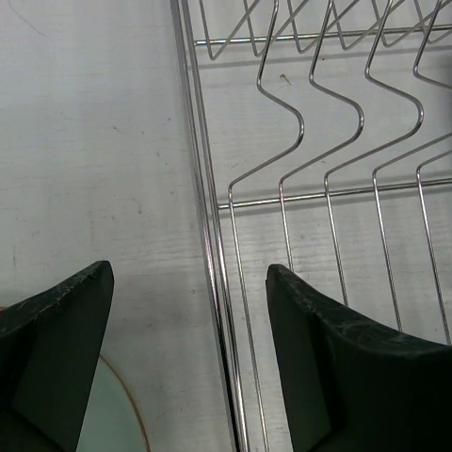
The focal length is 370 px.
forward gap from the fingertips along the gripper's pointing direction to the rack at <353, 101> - 0.16 m
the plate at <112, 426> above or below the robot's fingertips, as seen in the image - Below
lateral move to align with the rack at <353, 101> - Right 0.12 m
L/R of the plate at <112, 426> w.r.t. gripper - Left
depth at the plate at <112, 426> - 0.21 m
